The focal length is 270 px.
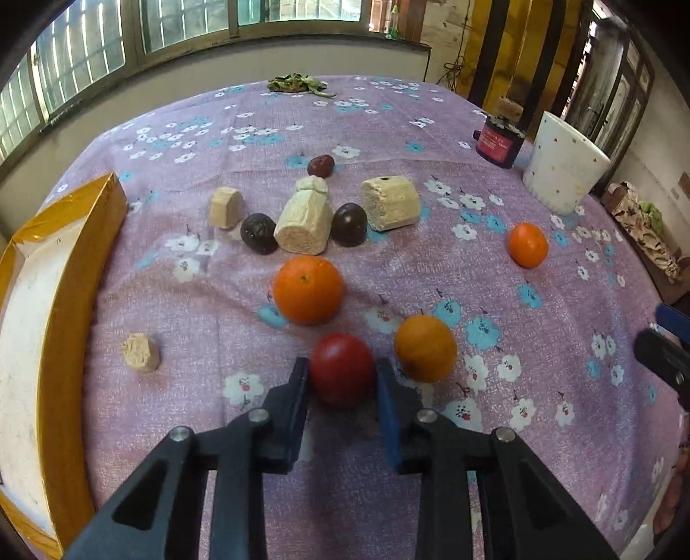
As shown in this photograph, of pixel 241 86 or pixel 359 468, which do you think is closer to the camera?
pixel 359 468

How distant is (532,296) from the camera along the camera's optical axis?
15.9 centimetres

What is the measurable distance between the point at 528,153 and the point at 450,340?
0.43 metres

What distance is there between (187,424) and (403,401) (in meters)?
0.10

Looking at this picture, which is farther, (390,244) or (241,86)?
(241,86)

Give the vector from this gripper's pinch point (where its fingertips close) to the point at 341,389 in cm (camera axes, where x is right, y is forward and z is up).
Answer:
(0.1, -2.7, -0.3)

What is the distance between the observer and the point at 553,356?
13.5 centimetres

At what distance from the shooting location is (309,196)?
0.482 feet

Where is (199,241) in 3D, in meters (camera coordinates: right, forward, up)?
(-0.099, 0.164, 0.039)

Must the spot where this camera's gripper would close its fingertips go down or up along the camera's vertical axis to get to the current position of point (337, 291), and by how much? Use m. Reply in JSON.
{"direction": "up", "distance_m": 0.037}

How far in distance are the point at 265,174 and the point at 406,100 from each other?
0.35 m

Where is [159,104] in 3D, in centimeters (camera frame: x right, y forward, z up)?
(-78.3, 70.9, 83.3)

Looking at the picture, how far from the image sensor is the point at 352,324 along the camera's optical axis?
0.14 meters

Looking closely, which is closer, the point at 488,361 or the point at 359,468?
the point at 359,468

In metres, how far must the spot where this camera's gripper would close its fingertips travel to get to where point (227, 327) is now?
0.06

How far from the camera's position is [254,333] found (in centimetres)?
13.4

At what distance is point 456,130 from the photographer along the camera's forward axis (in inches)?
12.33

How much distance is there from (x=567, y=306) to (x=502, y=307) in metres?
0.08

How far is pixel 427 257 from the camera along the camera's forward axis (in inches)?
6.62

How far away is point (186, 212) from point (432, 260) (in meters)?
0.19

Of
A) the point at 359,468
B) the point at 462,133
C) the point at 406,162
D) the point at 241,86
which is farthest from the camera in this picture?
the point at 241,86

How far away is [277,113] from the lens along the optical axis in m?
0.30

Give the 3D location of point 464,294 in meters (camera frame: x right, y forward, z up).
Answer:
(0.078, 0.155, 0.001)

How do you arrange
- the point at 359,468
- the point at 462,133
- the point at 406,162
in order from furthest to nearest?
the point at 462,133, the point at 406,162, the point at 359,468

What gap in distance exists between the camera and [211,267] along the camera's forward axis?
14.9 centimetres

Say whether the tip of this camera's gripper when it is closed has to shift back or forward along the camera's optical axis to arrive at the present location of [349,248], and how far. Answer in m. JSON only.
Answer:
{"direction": "forward", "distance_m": 0.036}

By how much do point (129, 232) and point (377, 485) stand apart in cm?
25.4
